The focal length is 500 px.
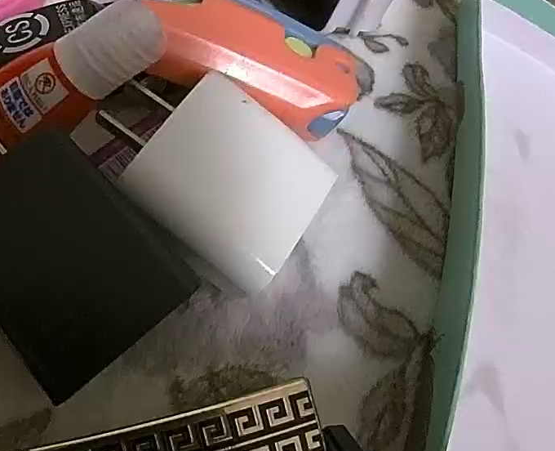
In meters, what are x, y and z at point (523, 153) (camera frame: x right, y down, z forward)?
(0.098, -0.030, 0.179)

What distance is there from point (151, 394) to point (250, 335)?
0.030 m

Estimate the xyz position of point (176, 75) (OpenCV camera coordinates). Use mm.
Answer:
(-25, -41, 129)

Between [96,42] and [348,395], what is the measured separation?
0.363 ft

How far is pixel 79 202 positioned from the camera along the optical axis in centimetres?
9.9

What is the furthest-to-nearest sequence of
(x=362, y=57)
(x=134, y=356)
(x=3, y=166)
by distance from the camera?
1. (x=362, y=57)
2. (x=134, y=356)
3. (x=3, y=166)

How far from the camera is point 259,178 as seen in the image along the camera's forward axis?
118 mm

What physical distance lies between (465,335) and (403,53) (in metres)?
0.120

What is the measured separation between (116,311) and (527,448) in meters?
0.130

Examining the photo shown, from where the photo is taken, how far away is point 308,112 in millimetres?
143

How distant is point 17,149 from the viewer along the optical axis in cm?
9.7

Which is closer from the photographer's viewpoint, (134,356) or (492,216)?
(134,356)

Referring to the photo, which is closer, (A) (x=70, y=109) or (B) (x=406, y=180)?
(A) (x=70, y=109)

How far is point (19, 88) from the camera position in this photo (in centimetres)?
11.0

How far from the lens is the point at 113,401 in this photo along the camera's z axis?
0.115 meters

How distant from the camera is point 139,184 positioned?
10.8 cm

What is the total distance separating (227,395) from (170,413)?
0.051 ft

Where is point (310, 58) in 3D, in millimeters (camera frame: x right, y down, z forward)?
(12, -51, 149)

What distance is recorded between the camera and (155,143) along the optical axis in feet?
0.359

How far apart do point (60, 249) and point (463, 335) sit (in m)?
0.095

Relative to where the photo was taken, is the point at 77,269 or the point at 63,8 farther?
the point at 63,8

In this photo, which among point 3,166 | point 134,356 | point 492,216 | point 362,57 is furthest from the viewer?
point 362,57

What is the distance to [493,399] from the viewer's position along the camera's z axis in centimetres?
13.6
